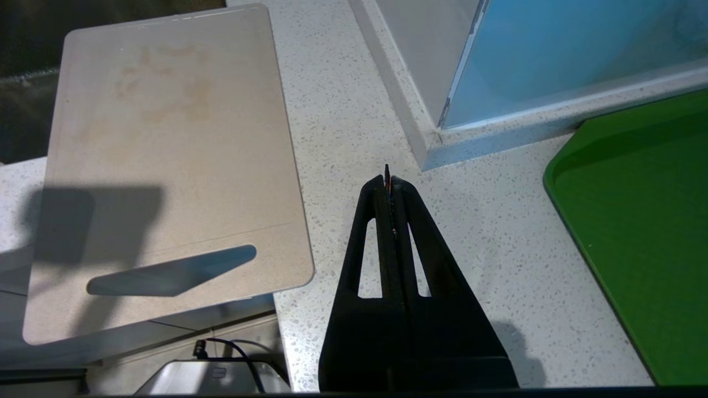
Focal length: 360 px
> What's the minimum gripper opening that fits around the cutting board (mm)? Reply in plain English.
About 244 mm across.
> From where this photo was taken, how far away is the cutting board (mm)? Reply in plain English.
355 mm.
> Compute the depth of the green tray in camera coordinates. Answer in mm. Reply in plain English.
It's about 342 mm away.
